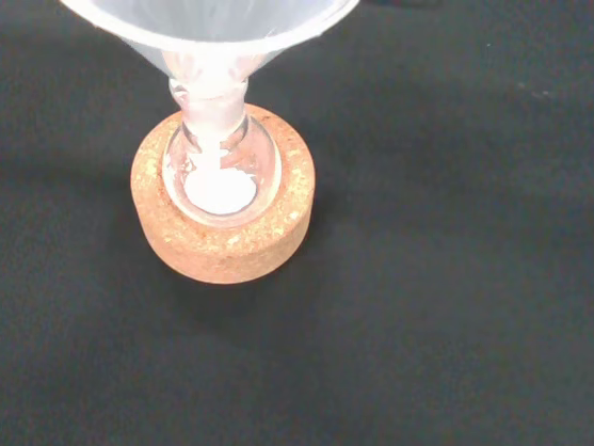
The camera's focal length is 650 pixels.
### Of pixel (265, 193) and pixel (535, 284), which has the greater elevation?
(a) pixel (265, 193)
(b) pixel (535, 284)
(a)

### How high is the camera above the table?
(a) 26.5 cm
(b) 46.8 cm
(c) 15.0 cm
(a)

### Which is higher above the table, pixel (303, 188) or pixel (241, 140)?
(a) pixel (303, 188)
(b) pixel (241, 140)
(b)

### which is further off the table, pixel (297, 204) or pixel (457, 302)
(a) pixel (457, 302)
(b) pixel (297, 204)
(b)

